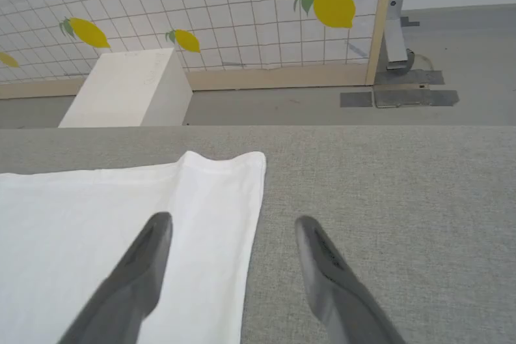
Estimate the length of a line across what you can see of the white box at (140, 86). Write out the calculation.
Physical size ≈ 27.3 cm
Edge pixels: (80, 88), (189, 86)
Size in pixels = √((189 − 80)² + (88 − 86)²) = 109 px
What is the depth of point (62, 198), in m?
0.30
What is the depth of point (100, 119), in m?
0.70
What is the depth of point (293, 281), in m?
0.21
